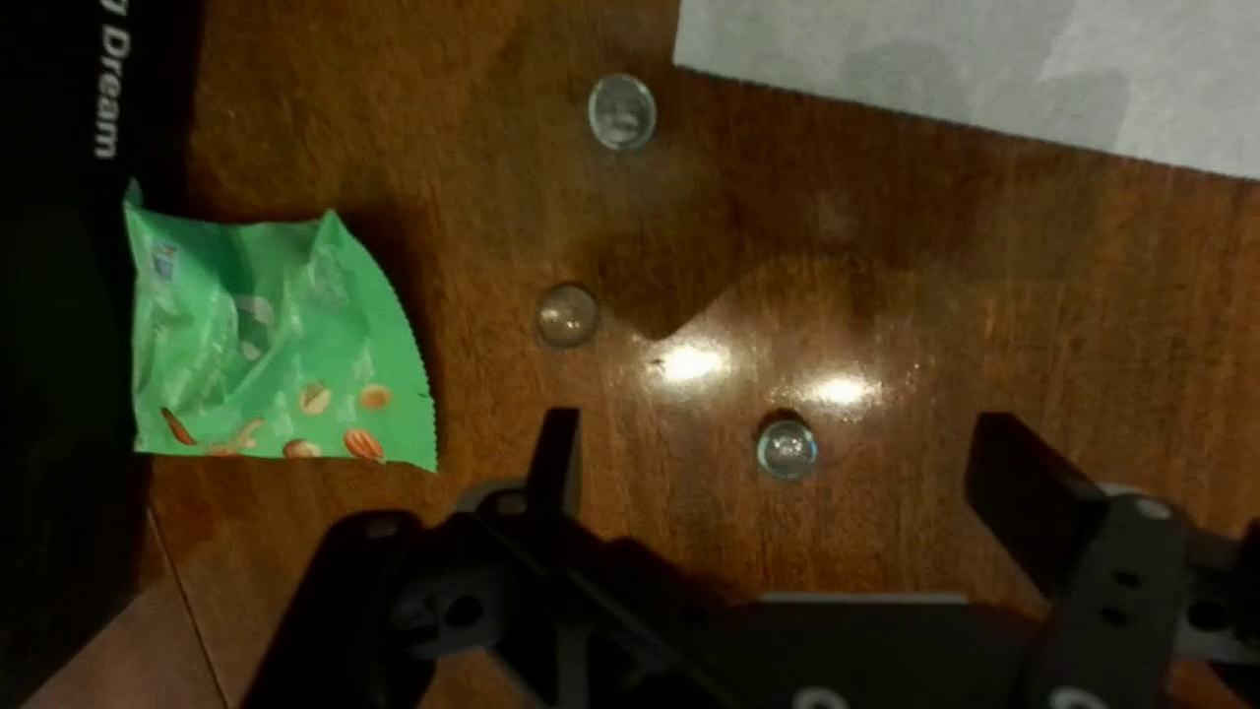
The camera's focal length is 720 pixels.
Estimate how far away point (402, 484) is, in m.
0.240
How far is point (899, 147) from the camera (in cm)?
19.4
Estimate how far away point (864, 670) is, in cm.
8.2
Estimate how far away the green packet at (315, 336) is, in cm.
19.9
